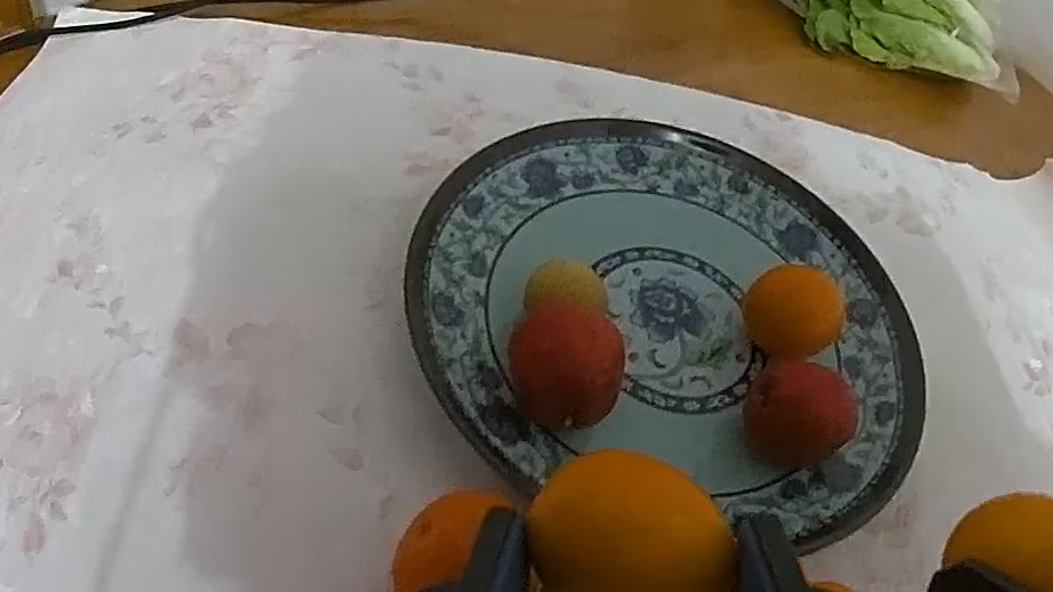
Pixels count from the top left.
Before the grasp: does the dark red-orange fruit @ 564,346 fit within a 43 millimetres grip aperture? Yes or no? yes
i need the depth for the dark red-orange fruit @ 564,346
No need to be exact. 178 millimetres
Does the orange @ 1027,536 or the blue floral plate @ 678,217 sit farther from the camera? the blue floral plate
